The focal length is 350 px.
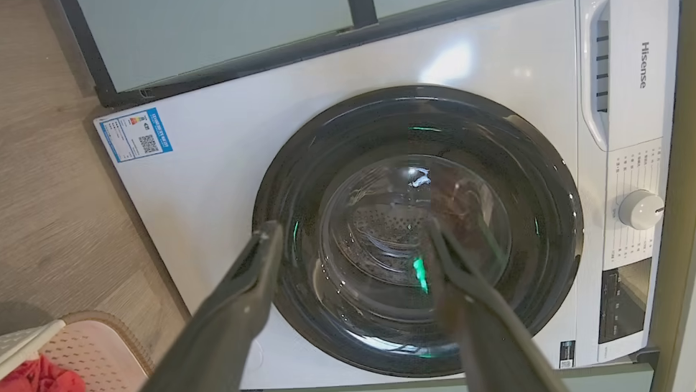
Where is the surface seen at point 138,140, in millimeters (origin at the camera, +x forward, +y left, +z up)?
(558, 329, 87)

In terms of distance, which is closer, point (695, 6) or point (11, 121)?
point (695, 6)

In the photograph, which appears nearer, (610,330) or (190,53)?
(190,53)

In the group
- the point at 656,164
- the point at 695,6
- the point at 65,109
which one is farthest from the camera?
the point at 65,109

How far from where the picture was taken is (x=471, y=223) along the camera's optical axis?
0.535 meters

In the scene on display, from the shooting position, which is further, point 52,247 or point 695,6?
point 52,247

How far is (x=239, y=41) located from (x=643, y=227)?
63.0 cm

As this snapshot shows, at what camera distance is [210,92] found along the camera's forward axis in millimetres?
503

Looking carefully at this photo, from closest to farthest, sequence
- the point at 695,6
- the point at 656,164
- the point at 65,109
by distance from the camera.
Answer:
the point at 695,6
the point at 656,164
the point at 65,109

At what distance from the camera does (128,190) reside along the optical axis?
1.978 ft

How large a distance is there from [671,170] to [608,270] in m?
0.177

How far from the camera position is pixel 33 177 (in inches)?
19.28

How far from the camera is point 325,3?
1.427 ft

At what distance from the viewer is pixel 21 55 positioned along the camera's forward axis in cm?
49.5

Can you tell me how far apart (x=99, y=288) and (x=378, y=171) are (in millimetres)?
470

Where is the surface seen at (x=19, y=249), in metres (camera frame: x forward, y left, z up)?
(0.457, 0.427, -0.069)

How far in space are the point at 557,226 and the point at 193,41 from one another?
56.9cm

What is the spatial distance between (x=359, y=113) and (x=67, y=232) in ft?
1.519

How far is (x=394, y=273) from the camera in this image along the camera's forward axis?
598 mm

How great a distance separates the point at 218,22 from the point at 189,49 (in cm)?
6.1

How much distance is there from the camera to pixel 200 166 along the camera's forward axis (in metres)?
0.554

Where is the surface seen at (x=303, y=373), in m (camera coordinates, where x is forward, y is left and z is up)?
(0.712, 0.088, -0.354)

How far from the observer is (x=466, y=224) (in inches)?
21.15
